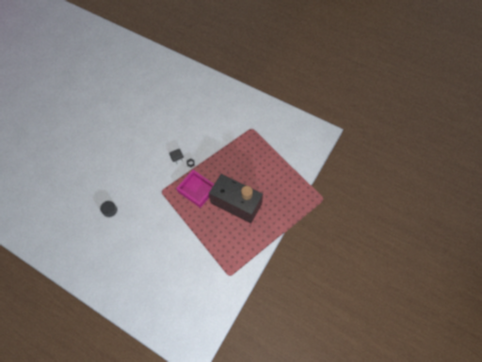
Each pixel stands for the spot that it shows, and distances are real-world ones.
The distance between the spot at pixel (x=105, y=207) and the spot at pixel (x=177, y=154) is 28 cm.
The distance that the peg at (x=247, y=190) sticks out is 3 cm.
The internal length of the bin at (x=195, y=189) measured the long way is 8 cm.
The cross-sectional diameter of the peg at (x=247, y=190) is 3 cm.
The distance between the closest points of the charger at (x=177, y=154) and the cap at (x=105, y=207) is 22 cm.
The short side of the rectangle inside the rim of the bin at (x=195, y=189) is 7 cm.
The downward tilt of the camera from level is 63°.
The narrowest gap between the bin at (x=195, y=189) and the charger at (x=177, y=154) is 5 cm.
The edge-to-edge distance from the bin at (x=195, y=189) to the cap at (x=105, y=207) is 19 cm.
